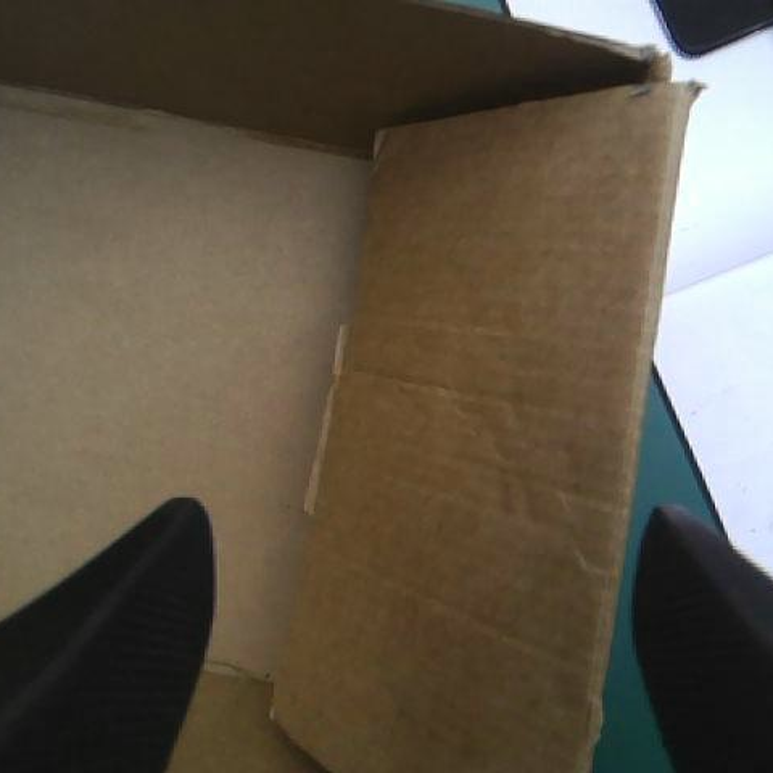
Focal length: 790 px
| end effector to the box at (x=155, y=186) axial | 6.6 in. |
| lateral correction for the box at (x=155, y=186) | Left. |
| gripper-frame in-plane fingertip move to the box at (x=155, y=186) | Left by 3.5 in; up by 1.2 in. |
